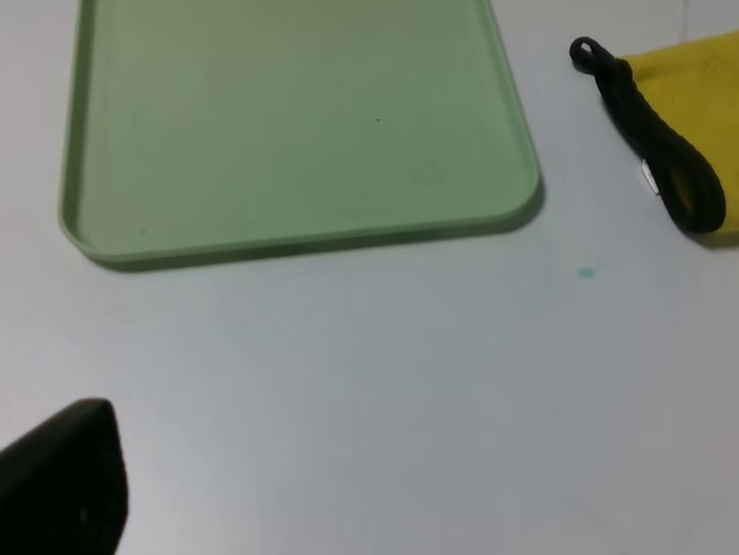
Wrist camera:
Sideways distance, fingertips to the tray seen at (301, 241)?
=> 6.0 cm to the left
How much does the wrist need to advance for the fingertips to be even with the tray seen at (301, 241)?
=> 28.3 cm
